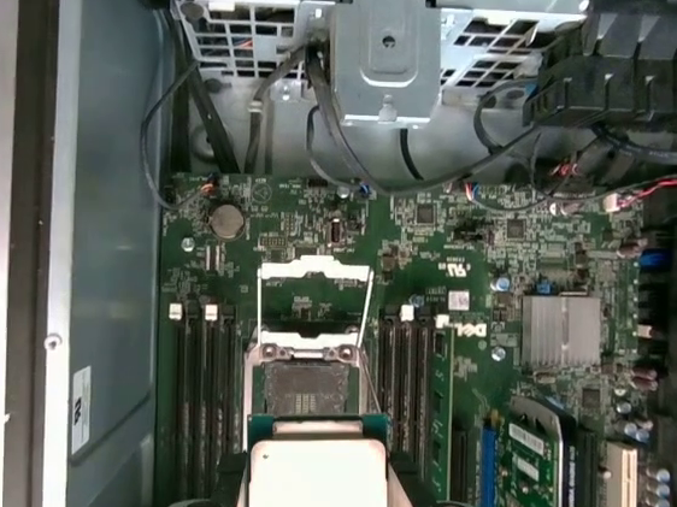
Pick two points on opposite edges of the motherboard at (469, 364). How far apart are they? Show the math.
True size ~ 30.7 cm
Edge pixels: (159, 338), (656, 381)
Size in pixels = sqrt((656 - 159)**2 + (381 - 338)**2) = 499 px
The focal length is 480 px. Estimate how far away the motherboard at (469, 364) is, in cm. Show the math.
Depth = focal length * true size / size in pixels = 480 * 30.7 / 499 = 29.5 cm
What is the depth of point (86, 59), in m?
0.171
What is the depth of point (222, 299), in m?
0.293
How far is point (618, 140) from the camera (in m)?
0.241
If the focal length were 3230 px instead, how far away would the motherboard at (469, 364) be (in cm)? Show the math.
Depth = focal length * true size / size in pixels = 3230 * 30.7 / 499 = 198.7 cm
